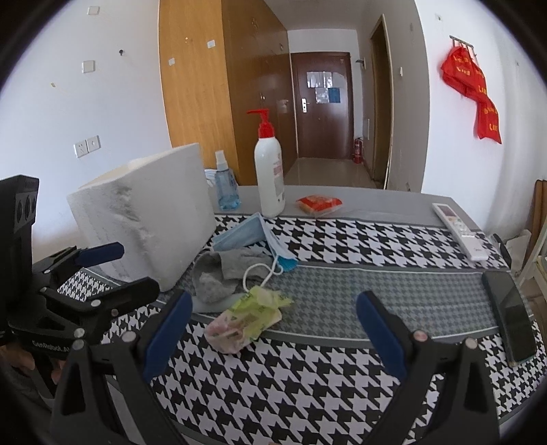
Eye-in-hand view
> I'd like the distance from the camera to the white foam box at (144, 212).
The white foam box at (144, 212) sits about 19.9cm away.
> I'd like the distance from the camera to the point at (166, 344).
The point at (166, 344) sits about 7.3cm away.
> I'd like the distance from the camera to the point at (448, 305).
The point at (448, 305) sits about 18.1cm away.
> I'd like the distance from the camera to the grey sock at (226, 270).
The grey sock at (226, 270) sits about 24.2cm away.
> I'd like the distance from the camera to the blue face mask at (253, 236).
The blue face mask at (253, 236) sits about 32.4cm away.
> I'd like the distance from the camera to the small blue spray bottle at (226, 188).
The small blue spray bottle at (226, 188) sits about 42.1cm away.
